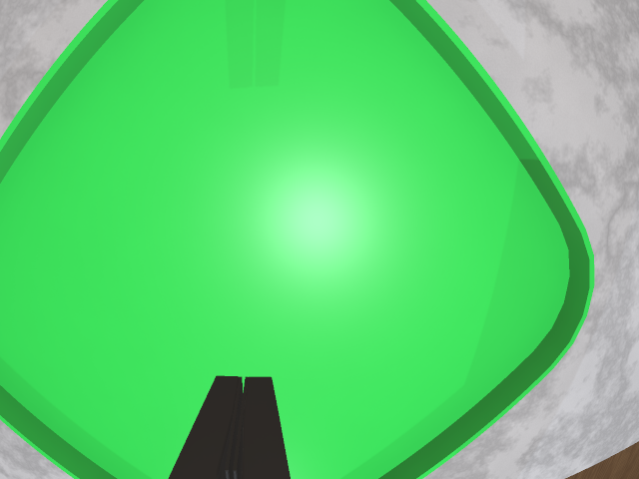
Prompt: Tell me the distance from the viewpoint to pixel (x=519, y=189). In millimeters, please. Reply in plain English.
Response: In this image, the depth of pixel (x=519, y=189) is roughly 160 millimeters.

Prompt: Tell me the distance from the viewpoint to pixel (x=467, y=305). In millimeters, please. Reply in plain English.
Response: In this image, the depth of pixel (x=467, y=305) is roughly 170 millimeters.

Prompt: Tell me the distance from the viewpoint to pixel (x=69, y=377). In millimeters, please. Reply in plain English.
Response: In this image, the depth of pixel (x=69, y=377) is roughly 156 millimeters.

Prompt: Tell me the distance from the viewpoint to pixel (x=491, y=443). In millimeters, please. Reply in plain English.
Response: In this image, the depth of pixel (x=491, y=443) is roughly 201 millimeters.

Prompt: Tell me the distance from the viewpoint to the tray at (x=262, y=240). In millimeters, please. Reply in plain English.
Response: In this image, the depth of the tray at (x=262, y=240) is roughly 152 millimeters.

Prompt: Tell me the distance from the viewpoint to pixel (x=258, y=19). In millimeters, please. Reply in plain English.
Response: In this image, the depth of pixel (x=258, y=19) is roughly 131 millimeters.

